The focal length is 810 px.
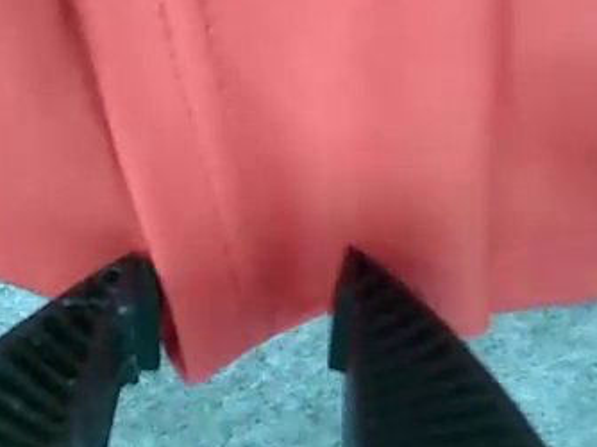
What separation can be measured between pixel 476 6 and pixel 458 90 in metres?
0.013

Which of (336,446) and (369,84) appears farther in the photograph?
(336,446)

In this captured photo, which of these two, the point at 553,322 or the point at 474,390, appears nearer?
the point at 474,390

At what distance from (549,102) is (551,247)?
1.04 inches

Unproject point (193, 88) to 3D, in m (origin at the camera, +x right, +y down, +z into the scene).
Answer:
(-0.017, -0.022, 0.128)

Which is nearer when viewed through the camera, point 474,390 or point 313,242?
point 474,390

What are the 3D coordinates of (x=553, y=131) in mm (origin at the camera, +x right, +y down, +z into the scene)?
(42, -15, 140)

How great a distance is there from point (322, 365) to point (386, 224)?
0.042 meters

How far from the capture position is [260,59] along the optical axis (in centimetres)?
12.9

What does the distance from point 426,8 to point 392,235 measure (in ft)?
0.127

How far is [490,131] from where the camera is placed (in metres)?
0.135

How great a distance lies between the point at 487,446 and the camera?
9.4 centimetres

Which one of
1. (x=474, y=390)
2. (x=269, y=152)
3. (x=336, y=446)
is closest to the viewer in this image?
(x=474, y=390)

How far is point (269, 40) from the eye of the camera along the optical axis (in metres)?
0.127

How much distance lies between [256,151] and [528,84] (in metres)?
0.045

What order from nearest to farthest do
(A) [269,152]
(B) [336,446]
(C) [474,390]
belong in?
(C) [474,390], (A) [269,152], (B) [336,446]

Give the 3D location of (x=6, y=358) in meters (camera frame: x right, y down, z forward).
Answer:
(-0.038, 0.018, 0.104)

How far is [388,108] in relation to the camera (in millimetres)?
132

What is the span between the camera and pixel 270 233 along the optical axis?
143mm

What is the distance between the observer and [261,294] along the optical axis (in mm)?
147

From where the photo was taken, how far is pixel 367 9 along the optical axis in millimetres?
125

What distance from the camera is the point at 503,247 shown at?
0.482ft

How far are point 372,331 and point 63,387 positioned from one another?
0.042 m
